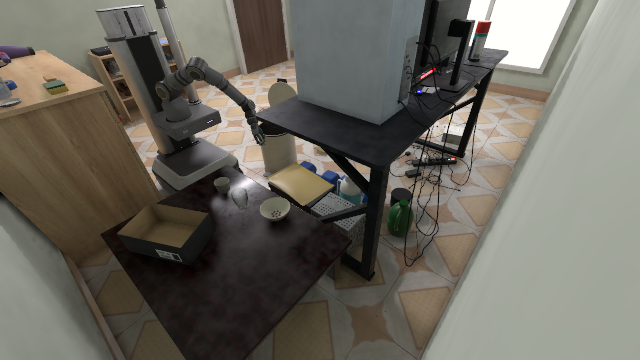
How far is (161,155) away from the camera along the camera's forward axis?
5.788 ft

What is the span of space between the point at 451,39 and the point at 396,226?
91.0 centimetres

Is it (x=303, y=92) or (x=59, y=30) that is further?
(x=59, y=30)

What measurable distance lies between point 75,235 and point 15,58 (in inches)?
49.65

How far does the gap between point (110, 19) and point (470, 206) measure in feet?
7.108

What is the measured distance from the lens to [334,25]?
896 mm

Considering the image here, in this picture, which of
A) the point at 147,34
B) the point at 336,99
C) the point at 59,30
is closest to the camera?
the point at 336,99

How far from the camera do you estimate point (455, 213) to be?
160.8cm

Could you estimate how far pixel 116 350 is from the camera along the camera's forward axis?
1045mm

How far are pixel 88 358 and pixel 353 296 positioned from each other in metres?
0.945

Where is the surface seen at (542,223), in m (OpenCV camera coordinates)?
(0.085, 0.017, 0.103)

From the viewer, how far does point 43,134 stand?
1.138 meters

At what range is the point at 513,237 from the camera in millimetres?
163

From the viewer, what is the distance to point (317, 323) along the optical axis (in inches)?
45.26

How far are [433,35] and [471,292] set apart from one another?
3.527 feet

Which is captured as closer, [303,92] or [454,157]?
[303,92]

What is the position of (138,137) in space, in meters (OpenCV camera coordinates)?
(-1.675, -0.392, 2.490)

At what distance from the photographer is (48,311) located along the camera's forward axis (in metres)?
0.774

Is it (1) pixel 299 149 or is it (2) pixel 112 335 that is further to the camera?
(1) pixel 299 149

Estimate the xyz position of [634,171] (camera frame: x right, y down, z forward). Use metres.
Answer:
(0.057, -0.002, 0.049)

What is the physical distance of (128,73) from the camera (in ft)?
4.700

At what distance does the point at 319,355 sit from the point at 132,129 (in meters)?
2.671

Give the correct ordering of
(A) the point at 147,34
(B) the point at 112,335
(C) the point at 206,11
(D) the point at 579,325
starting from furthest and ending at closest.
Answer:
(C) the point at 206,11 > (A) the point at 147,34 > (B) the point at 112,335 > (D) the point at 579,325
